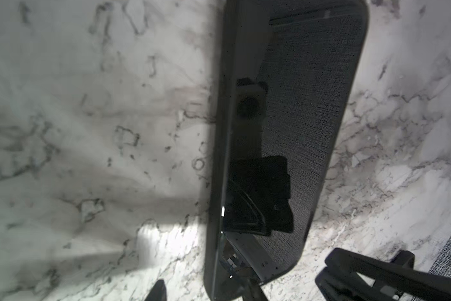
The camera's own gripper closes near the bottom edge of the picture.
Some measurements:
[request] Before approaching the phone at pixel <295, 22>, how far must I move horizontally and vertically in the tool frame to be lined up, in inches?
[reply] 1.5 right; 3.9 up
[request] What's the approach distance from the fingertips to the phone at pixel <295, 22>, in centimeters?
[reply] 4.2
